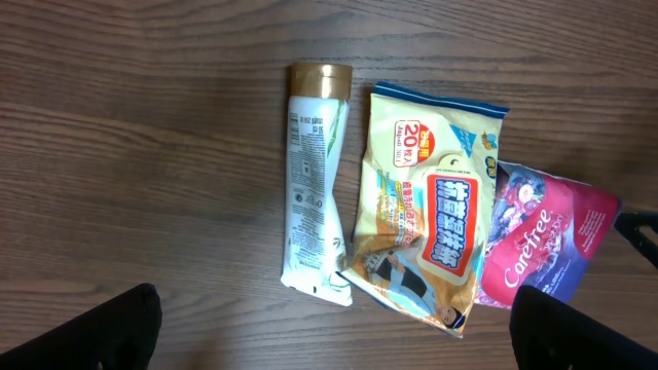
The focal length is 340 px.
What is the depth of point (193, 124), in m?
0.289
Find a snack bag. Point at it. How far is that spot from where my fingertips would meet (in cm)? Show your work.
Where the fingertips would meet: pixel (326, 304), depth: about 9.5 cm
Snack bag: pixel (428, 176), depth: about 28.2 cm
Forward = object depth - fingertip depth = 28.2 - 9.5 = 18.7 cm
Right of the fingertips: about 8.4 cm
Down from the fingertips: about -4.2 cm
Total distance = sqrt(forward^2 + right^2 + down^2) = sqrt(18.7^2 + 8.4^2 + (-4.2)^2) = 20.9 cm
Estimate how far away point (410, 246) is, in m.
0.314
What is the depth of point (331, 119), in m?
0.253
